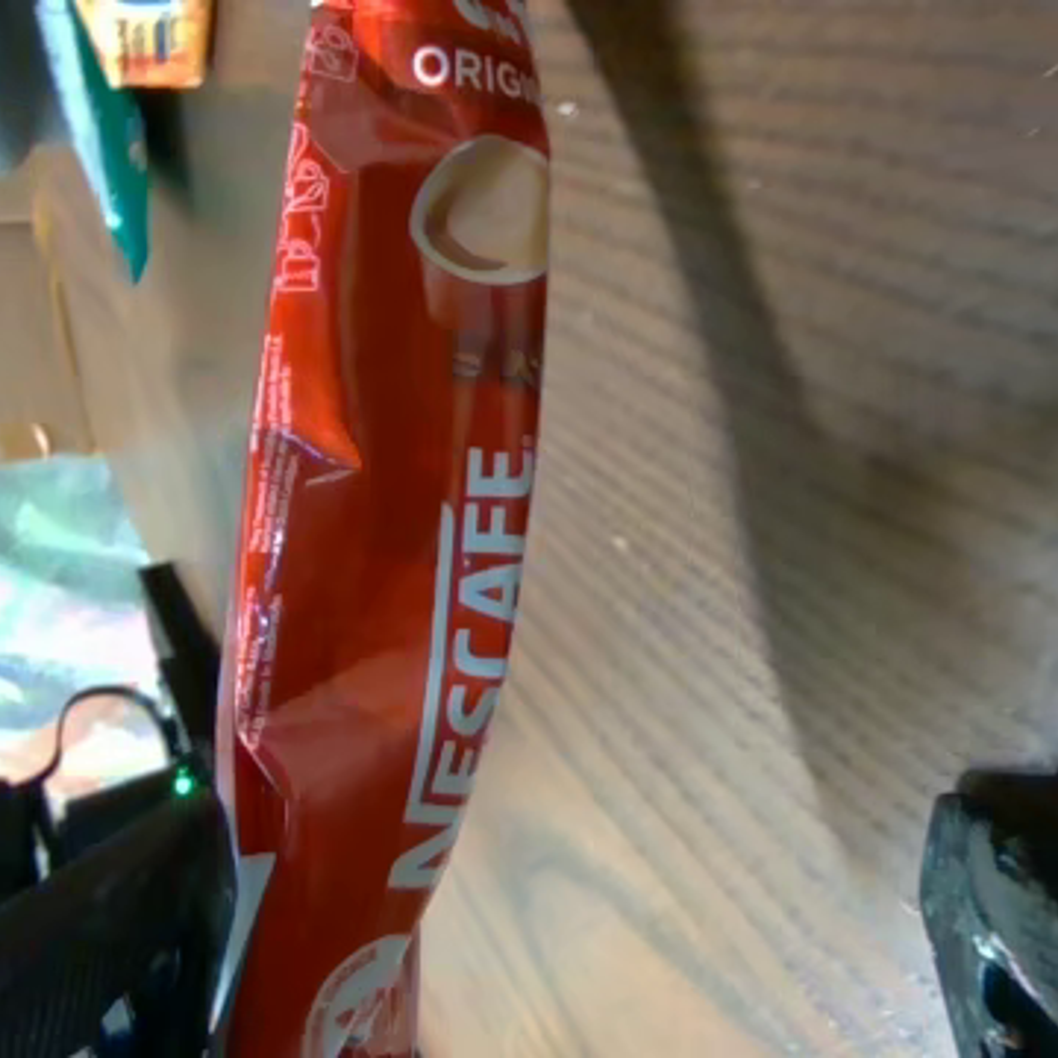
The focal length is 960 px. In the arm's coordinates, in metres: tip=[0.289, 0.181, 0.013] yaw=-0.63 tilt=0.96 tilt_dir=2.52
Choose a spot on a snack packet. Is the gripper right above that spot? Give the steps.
Snack packet: pixel (401, 357)
Going straight down, the gripper lands at: (809, 757)
Offset right in the image ≈ -0.020 m
Offset up in the image ≈ 0.049 m
Image right, in the arm's axes = (cos(yaw), sin(yaw)) = (cos(-0.63), sin(-0.63)) = (0.808, -0.589)
Image up, in the arm's axes = (-sin(yaw), cos(yaw)) = (0.589, 0.808)
Move = offset right × image right + offset up × image up = -0.020 × (0.808, -0.589) + 0.049 × (0.589, 0.808) = (0.013, 0.051) m
Goal = tip + move = (0.289, 0.181) + (0.013, 0.051) = (0.302, 0.232) m
Distance to move = √(0.013² + 0.051²) = 0.053 m
Lined up (within 0.02 m)? 0.053 ≥ 0.02, so no
